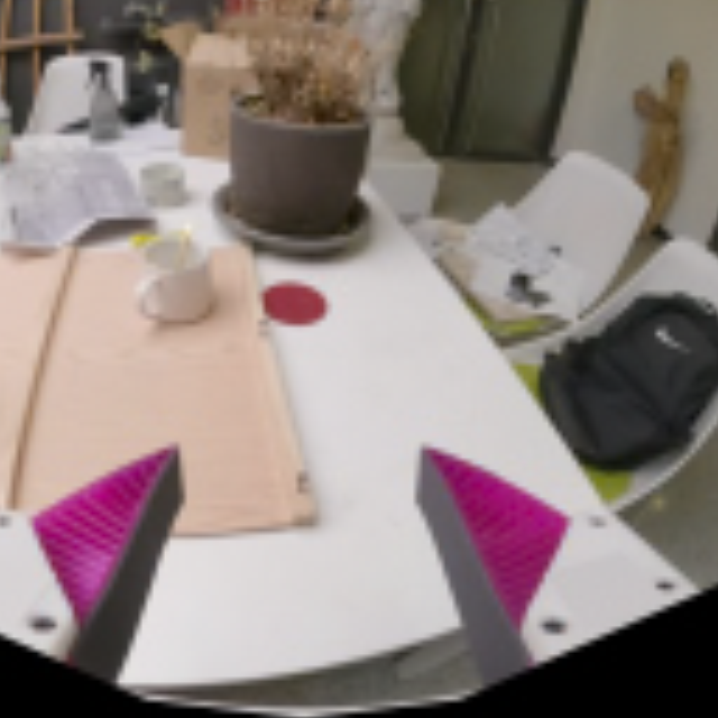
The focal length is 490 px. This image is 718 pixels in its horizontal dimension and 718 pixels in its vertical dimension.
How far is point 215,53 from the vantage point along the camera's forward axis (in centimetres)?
84.7

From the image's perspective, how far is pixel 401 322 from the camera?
66.7 centimetres

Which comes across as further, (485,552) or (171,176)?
(171,176)

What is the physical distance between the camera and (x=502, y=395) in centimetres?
59.4

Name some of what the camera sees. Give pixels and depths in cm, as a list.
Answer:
- white worktop [322, 490]: 45.4 cm
- black backpack [636, 378]: 88.7 cm
- white chair [563, 232]: 142.3 cm
- small red disc [294, 305]: 64.6 cm
- small white cup [176, 277]: 52.8 cm
- dried plant [300, 154]: 63.8 cm

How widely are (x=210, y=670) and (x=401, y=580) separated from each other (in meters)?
0.178

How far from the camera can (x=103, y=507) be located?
0.111 m

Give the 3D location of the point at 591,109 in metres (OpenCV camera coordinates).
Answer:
(2.048, -1.985, 3.412)

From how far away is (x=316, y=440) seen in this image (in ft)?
1.633

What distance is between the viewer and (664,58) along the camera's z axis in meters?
2.571

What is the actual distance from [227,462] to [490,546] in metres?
0.382

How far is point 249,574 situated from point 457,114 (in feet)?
11.919

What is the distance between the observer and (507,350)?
3.736 feet

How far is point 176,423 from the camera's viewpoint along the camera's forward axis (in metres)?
0.471

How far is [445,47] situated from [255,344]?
3212 millimetres

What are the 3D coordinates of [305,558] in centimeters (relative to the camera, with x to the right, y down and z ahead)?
(-4.1, 17.5, 40.0)

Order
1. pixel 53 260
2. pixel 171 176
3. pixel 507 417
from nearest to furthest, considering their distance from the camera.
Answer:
1. pixel 507 417
2. pixel 53 260
3. pixel 171 176

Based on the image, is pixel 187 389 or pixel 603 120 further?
pixel 603 120
